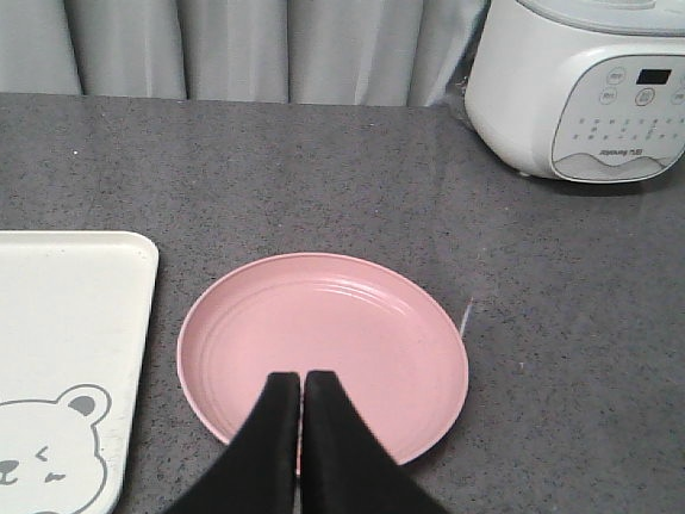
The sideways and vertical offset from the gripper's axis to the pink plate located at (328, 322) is 0.9 in to the right and 5.1 in down.
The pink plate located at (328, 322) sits 13.1 in from the gripper's fingertips.
